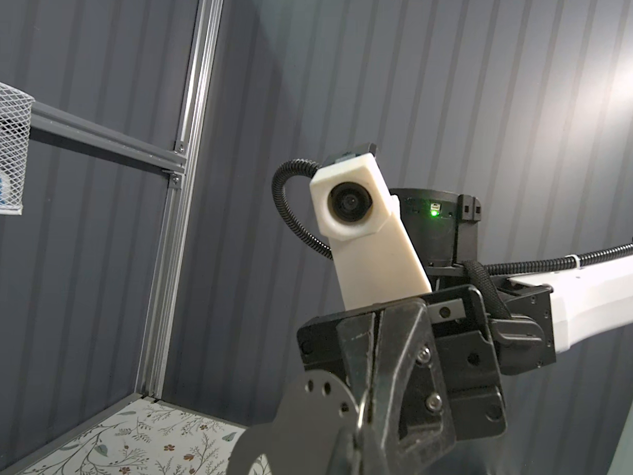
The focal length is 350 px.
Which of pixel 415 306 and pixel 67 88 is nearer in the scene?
pixel 415 306

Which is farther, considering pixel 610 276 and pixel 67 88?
pixel 67 88

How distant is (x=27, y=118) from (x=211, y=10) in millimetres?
512

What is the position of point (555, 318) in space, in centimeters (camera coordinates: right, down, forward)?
(19.1, 6.1, 25.5)

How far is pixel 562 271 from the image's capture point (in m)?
0.29

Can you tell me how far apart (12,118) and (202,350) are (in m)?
0.54

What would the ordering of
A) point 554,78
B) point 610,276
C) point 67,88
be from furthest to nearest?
point 554,78, point 67,88, point 610,276

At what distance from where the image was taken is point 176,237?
2.546ft

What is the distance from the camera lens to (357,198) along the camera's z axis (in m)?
0.17

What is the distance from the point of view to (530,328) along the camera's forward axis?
0.24 metres

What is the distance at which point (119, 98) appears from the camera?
61.4cm

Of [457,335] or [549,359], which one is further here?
[549,359]

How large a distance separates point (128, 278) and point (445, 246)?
2.123 feet

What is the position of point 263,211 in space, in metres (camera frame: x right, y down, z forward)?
(-0.107, -0.050, 0.748)

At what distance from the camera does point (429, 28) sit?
667mm

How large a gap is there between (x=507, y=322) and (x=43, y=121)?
581 mm

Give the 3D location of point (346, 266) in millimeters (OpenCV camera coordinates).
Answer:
(17, 15, 191)

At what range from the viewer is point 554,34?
0.61 m

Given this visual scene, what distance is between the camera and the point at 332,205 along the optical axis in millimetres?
165

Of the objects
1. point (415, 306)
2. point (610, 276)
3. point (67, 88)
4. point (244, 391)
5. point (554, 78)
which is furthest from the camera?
point (244, 391)

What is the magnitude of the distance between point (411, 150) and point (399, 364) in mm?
600

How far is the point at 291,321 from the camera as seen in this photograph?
0.73 metres

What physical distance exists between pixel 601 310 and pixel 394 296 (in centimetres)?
21.2
